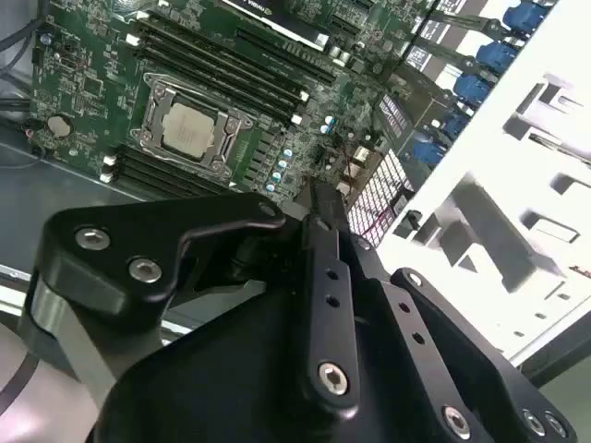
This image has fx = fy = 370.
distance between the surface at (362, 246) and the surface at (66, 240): 4 in
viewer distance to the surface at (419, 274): 5 in
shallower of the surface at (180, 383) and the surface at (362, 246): the surface at (180, 383)
